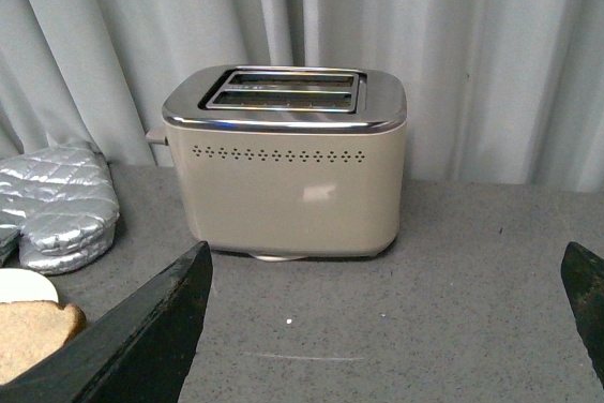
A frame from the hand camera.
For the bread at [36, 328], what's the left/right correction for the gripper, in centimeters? 30.1 cm to the left
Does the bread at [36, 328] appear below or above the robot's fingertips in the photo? below
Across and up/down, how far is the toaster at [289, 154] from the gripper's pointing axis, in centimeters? 6.0 cm to the left and 13.4 cm down
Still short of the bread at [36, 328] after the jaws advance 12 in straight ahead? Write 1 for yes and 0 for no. 0
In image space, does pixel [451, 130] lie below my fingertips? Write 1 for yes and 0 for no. 0
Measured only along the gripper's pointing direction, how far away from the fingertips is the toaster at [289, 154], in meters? approximately 0.281 m
